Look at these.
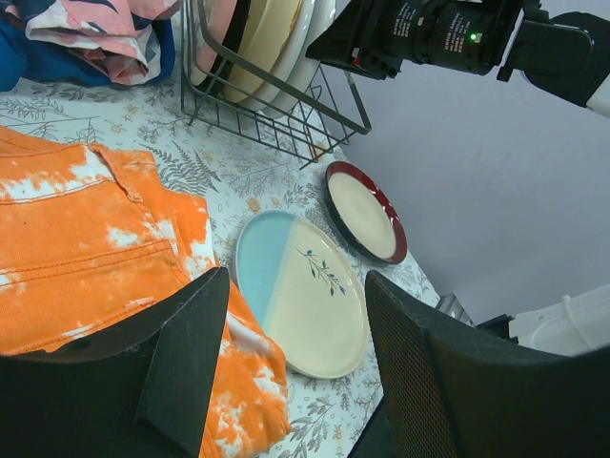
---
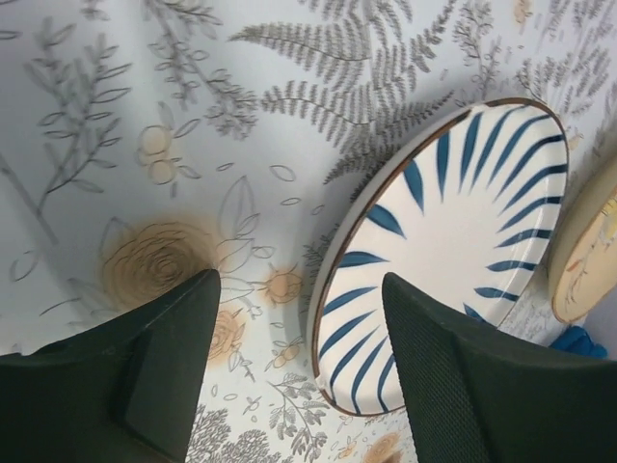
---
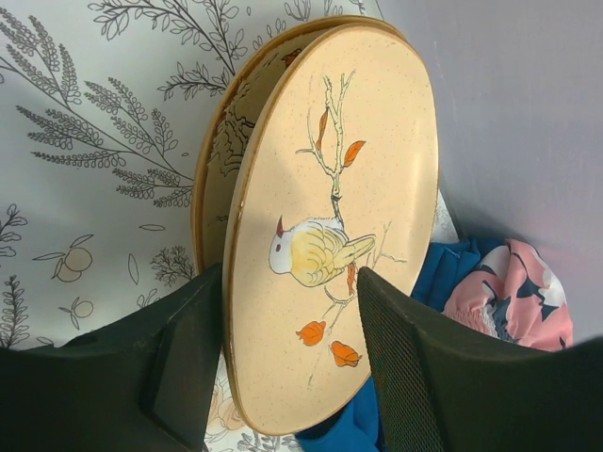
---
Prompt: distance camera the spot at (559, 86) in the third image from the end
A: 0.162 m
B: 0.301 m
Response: B: 0.301 m

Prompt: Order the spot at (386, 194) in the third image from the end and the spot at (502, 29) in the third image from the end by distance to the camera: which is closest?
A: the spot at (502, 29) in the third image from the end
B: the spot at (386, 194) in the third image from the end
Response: A: the spot at (502, 29) in the third image from the end

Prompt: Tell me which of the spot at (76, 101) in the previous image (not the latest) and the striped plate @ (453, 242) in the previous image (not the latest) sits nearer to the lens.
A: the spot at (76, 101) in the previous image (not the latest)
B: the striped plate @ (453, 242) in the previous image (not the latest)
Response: A: the spot at (76, 101) in the previous image (not the latest)

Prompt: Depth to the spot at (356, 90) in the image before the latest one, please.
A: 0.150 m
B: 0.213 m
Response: A: 0.150 m

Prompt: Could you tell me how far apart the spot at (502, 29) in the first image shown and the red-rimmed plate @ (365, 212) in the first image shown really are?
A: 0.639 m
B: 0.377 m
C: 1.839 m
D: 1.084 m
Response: B: 0.377 m

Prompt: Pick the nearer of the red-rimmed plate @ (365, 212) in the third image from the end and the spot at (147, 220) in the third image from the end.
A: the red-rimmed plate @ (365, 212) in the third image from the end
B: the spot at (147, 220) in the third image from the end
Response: B: the spot at (147, 220) in the third image from the end

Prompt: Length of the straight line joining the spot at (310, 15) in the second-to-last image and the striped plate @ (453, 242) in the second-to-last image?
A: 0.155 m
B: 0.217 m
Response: A: 0.155 m

